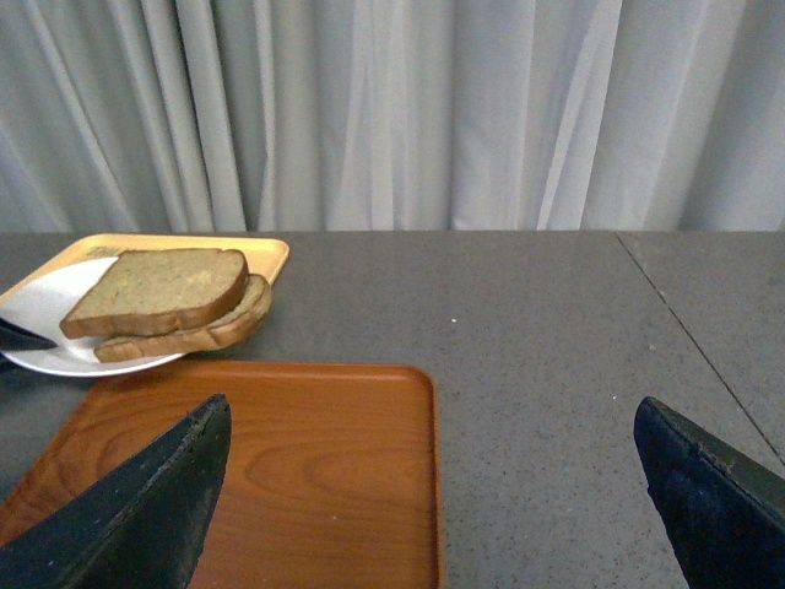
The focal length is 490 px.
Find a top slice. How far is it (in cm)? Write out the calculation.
Pixel: (160, 291)
Edges: (85, 295), (243, 288)
Size in the image = √((243 - 85)² + (295 - 288)²) = 158 px
Actual size ≈ 14.8 cm
Distance = focal length × actual size / size in the image = 490 × 14.8 / 158 = 45.9 cm
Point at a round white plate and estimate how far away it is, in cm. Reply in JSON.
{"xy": [37, 307], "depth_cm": 51.4}
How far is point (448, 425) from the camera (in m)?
0.40
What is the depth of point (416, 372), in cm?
44.4
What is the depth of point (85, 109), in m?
0.63
